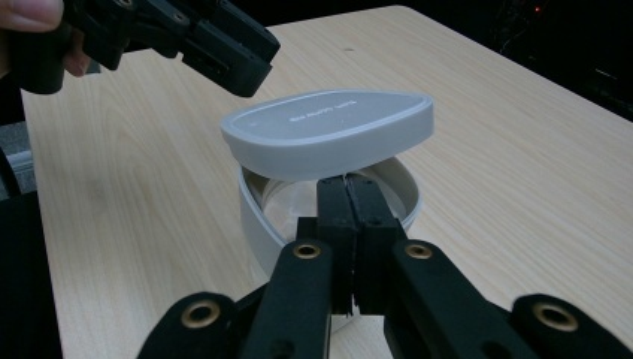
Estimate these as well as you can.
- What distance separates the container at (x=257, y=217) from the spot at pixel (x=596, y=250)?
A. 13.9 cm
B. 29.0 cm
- B
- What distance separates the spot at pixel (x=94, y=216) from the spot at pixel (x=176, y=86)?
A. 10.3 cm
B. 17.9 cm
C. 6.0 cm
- B
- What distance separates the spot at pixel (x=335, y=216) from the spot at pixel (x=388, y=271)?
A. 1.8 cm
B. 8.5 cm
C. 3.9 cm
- A
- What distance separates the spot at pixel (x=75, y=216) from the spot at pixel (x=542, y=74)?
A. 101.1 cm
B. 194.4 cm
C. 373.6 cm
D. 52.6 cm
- B
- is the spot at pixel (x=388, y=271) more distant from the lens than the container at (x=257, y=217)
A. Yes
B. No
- B
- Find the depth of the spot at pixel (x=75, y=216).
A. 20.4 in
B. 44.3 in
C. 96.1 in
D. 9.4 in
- D
